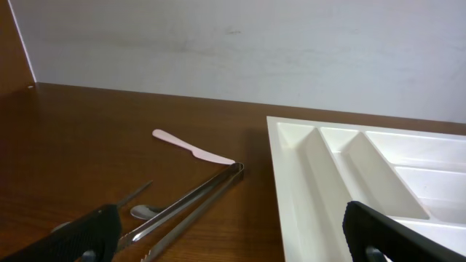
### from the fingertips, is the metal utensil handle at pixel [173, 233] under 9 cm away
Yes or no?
no

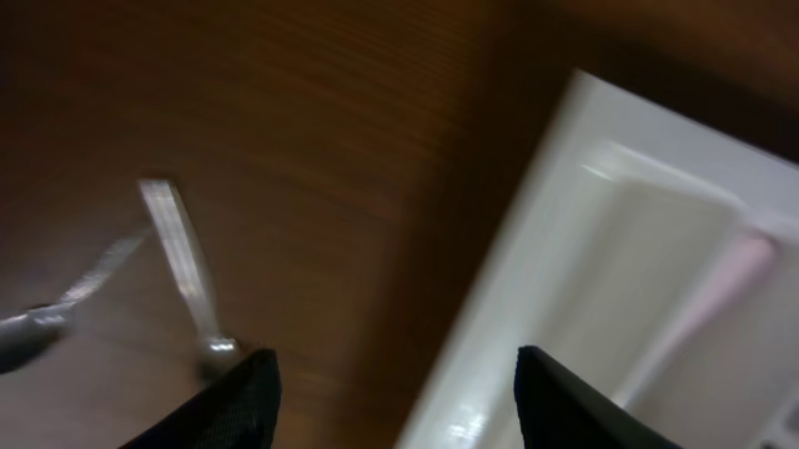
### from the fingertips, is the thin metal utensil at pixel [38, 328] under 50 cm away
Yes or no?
yes

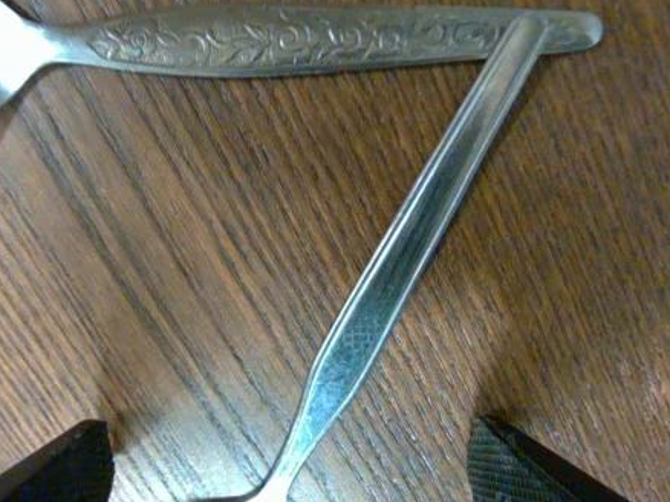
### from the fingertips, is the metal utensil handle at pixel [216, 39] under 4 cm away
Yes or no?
no

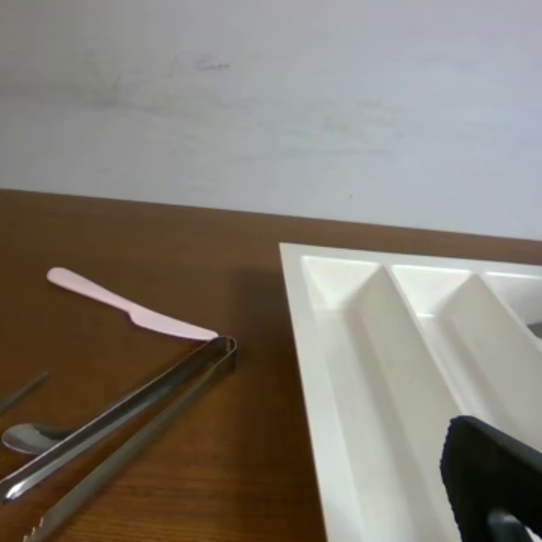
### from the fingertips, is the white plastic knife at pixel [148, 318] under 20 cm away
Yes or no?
no

